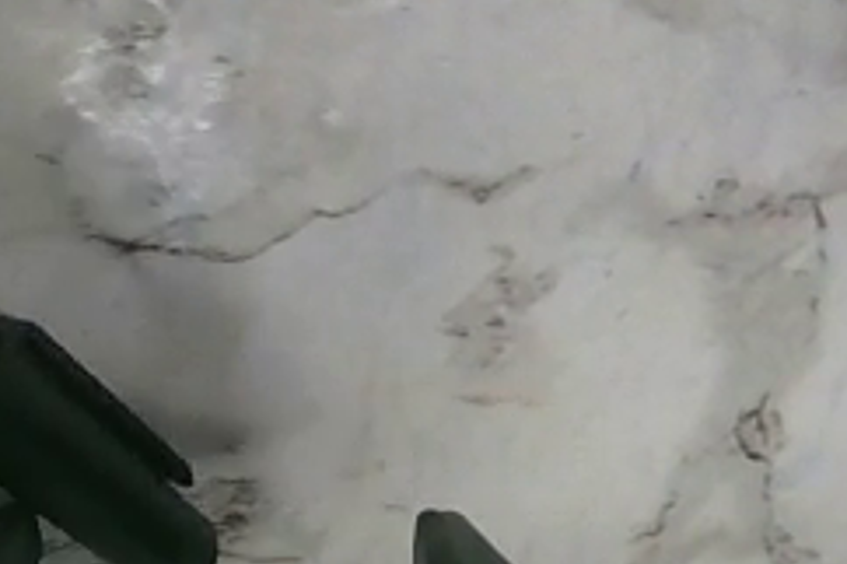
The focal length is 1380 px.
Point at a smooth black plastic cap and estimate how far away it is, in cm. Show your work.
Location: (57, 457)
Edge pixels: (29, 511), (115, 395)
Size in pixels = sqrt((115 - 29)^2 + (511 - 395)^2) = 144 px
Physical size ≈ 1.5 cm
Depth = focal length * physical size / size in pixels = 1380 * 1.5 / 144 = 14.4 cm
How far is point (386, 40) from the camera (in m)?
0.144
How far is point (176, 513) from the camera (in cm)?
15.2
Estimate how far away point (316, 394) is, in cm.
16.3
